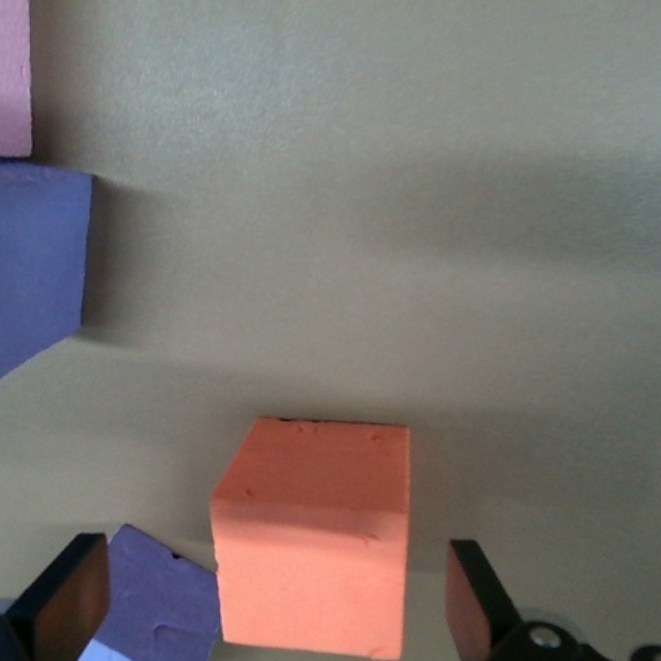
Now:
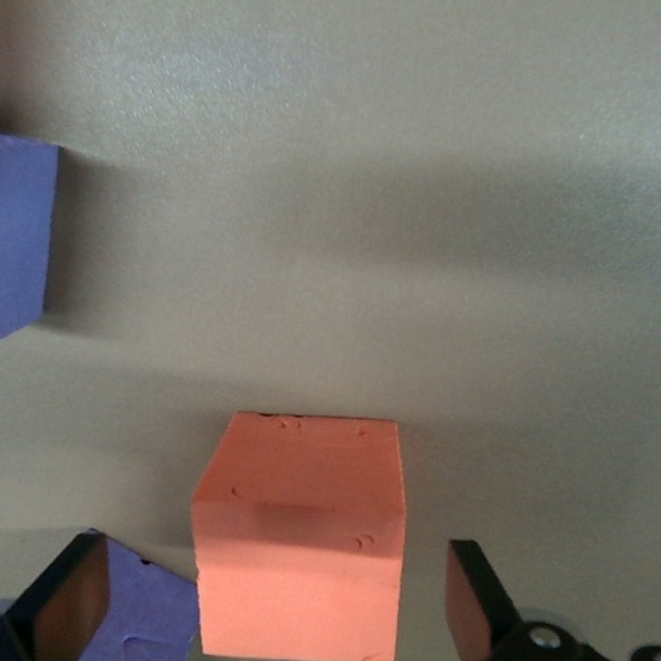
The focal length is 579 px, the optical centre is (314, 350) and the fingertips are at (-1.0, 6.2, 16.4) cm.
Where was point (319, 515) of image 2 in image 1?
[328, 515]
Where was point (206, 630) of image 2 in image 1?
[226, 620]
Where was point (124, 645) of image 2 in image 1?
[154, 632]
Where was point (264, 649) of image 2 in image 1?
[278, 639]
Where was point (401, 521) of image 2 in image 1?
[404, 522]
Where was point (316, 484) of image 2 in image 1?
[326, 486]
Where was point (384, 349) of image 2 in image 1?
[396, 357]
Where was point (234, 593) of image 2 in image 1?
[251, 587]
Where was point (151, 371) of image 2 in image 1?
[178, 378]
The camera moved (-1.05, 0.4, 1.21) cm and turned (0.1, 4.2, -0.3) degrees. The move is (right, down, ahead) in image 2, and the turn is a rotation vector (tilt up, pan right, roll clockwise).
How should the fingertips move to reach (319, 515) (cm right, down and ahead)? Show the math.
Same point in image 1: (328, 515)
Lens distortion: small
Without the rotation = (328, 515) rotated by (-0.1, -4.2, 0.3) degrees = (285, 516)
Shift in x = 285 − 319 = -34 px
Pixels from centre = 285 − 314 = -29 px
Depth = (focal length × move right − pixels from centre × move ahead) ÷ shift = (579 × (-1.05) − (-29) × 1.21) ÷ (-34) = (-607.95 − (-35.09)) ÷ (-34) = -572.86 ÷ (-34) = 16.8 cm
Right of the camera = (x − centre x) × depth ÷ focal length = (319 − 314) × 16.8 ÷ 579 = 0.1 cm
Down from the camera = (y − centre y) × depth ÷ focal length = (515 − 350) × 16.8 ÷ 579 = 4.8 cm
Offset = (right, down, depth) − fingertips = (0.1, 4.8, 16.8) − (-1.0, 6.2, 16.4) = (1.1, -1.4, 0.4) cm
Would closing now pinch that exact spot? maybe
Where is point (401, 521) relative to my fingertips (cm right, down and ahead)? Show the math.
Same point in image 1: (404, 522)
Lens distortion: small
Without the rotation = (404, 522) rotated by (-0.1, -4.2, 0.3) degrees = (360, 522)
Shift in x = 360 − 401 = -41 px
Pixels from centre = 360 − 314 = 46 px
Depth = (focal length × move right − pixels from centre × move ahead) ÷ shift = (579 × (-1.05) − 46 × 1.21) ÷ (-41) = (-607.95 − 55.66) ÷ (-41) = -663.61 ÷ (-41) = 16.2 cm
Right of the camera = (x − centre x) × depth ÷ focal length = (401 − 314) × 16.2 ÷ 579 = 2.4 cm
Down from the camera = (y − centre y) × depth ÷ focal length = (521 − 350) × 16.2 ÷ 579 = 4.8 cm
Offset = (right, down, depth) − fingertips = (2.4, 4.8, 16.2) − (-1.0, 6.2, 16.4) = (3.4, -1.4, -0.2) cm
Would closing now pinch that exact spot? maybe
